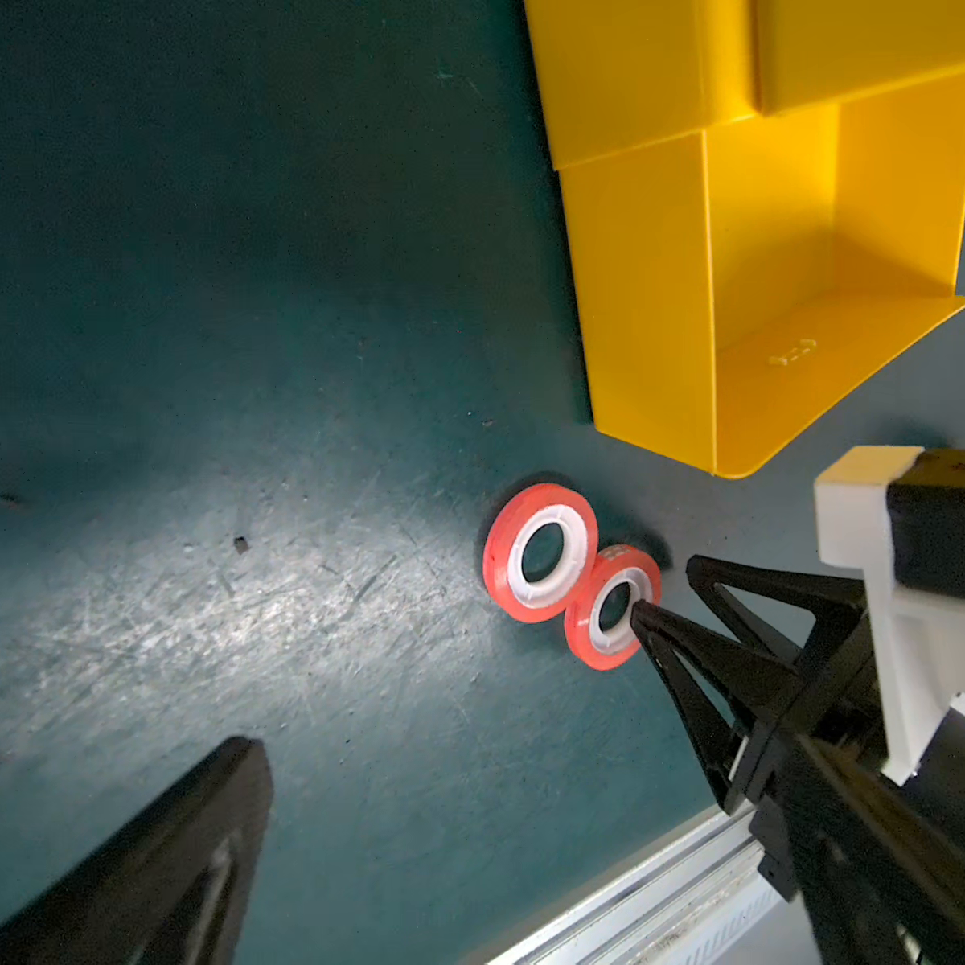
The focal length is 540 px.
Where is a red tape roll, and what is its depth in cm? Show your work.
Pixel: (623, 564)
Edge pixels: (587, 664), (638, 549)
Size in the image = sqrt((638 - 587)**2 + (664 - 549)**2) = 126 px
Actual size ~ 5.2 cm
Distance = focal length * actual size / size in the image = 540 * 5.2 / 126 = 22.3 cm
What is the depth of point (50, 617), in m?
0.13
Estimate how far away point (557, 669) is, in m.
0.23
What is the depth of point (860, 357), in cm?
21.7
